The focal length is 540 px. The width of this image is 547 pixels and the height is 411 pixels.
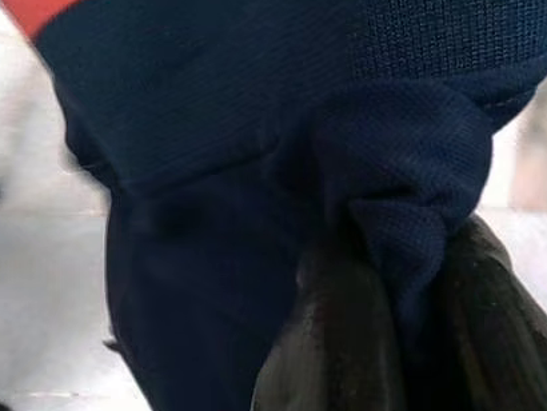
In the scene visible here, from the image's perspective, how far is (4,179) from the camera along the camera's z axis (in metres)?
0.73

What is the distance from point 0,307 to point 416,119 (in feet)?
2.42

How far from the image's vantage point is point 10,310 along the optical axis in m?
0.70

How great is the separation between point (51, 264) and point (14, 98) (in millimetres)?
235

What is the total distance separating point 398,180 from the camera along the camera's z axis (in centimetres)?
7.0

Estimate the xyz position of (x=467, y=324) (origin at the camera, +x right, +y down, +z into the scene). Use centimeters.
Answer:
(2.2, 1.4, 6.0)

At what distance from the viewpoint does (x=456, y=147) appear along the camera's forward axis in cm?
7.2

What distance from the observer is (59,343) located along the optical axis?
70.4 cm

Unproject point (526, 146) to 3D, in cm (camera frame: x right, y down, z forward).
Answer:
(44.9, -10.5, 93.6)

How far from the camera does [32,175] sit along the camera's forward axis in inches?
29.22

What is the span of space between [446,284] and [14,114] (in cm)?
79.5

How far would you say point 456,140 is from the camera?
0.07 metres

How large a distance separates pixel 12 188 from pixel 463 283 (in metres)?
0.76

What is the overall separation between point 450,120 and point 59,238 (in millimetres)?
731

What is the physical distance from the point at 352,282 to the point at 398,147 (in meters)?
0.02

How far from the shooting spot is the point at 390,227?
0.07 meters

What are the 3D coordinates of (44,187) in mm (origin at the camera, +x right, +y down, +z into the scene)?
(-308, -23, 742)

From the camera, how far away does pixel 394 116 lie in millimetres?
73
